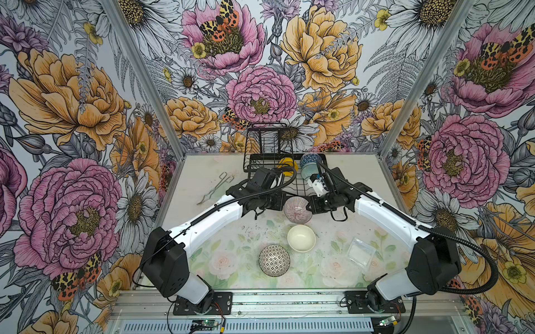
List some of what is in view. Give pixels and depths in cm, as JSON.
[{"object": "dotted pattern bowl", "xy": [274, 257], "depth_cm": 84.7}, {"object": "clear plastic container", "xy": [359, 252], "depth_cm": 87.7}]
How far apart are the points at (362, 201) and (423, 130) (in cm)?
63.0
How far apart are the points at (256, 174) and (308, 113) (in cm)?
58.6
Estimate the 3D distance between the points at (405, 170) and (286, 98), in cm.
70.6
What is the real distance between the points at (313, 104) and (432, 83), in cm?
49.8
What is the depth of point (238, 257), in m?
0.865
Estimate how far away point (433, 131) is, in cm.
88.9
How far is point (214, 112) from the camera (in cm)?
106.9
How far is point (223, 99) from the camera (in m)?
1.018
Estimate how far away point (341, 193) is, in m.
0.632
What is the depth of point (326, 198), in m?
0.724
